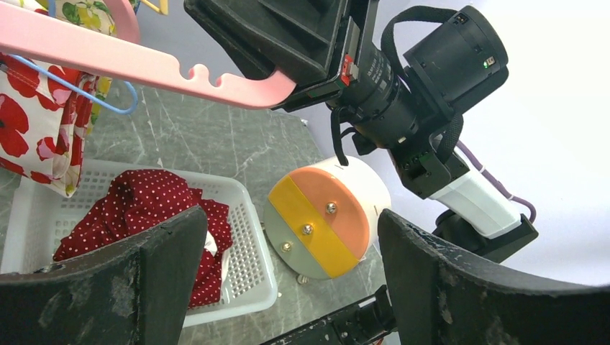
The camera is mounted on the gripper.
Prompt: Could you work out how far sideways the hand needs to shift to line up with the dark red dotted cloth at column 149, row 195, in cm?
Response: Looks like 22.2 centimeters to the left.

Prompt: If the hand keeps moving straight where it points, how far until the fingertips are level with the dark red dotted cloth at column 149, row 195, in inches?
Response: 7.0 inches along the approach axis.

